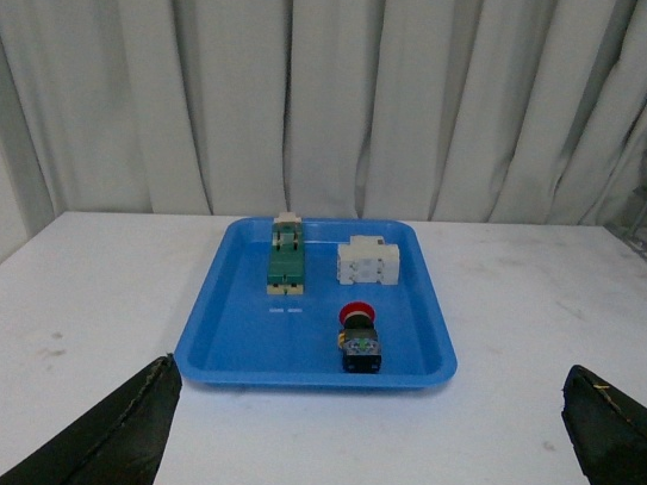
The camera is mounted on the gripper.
The distance from the fingertips to the red-capped black push-button @ (358, 336) is 0.361 m.
